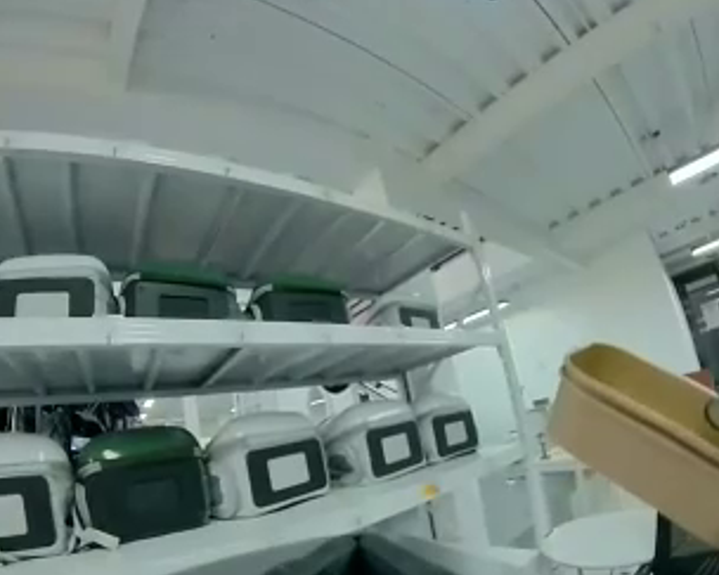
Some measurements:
> Which object lies further away from the lens, pixel (24, 320) or pixel (301, 57)?
It would be pixel (301, 57).
> Can you tell how far pixel (580, 393) is from the camera?
18.9 cm from the camera.
> Pixel (332, 268) closer than pixel (398, 197)? Reply YES or NO.
YES
> how far is pixel (580, 393) from pixel (398, 197) in real life
roughly 206.2 cm
> Is pixel (112, 398) at less than 230 cm from the camera? Reply YES or NO.
YES
> What's the distance to pixel (164, 375) from the camera position?
Approximately 91.6 cm.
> Between pixel (332, 268) and pixel (24, 320), what's the distance?
Around 112.1 cm, point to point.
